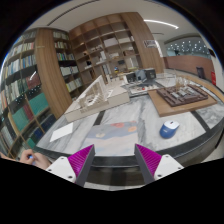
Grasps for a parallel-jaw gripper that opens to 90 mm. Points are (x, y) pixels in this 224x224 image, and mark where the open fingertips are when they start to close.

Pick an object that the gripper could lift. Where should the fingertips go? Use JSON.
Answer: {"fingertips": [[158, 128], [176, 135]]}

